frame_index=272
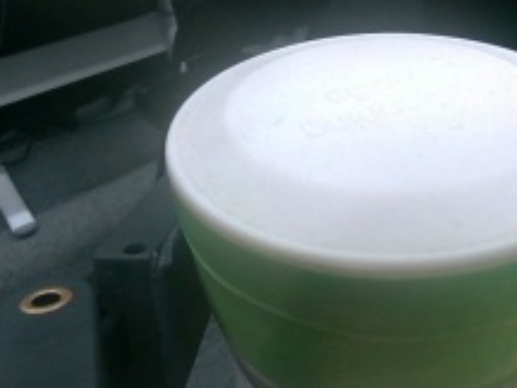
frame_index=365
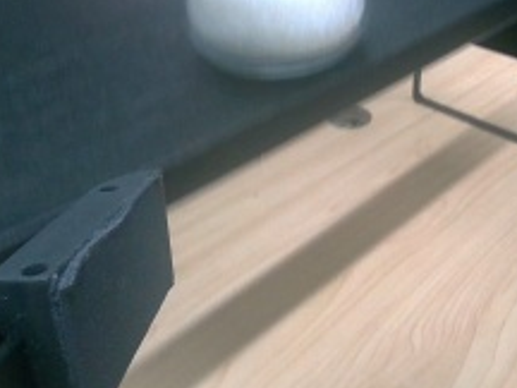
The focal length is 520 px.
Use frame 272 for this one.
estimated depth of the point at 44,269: 153.4cm
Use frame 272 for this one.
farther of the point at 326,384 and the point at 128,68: the point at 128,68
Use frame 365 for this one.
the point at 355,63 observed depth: 18.9cm
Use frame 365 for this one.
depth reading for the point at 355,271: 38.6cm
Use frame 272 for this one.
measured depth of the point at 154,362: 8.1cm
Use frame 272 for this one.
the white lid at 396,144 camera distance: 7.0cm
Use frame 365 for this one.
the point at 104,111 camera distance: 18.4cm
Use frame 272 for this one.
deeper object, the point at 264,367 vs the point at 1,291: the point at 1,291
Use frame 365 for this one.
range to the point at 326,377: 32.7cm
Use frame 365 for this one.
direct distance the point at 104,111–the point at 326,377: 22.4cm
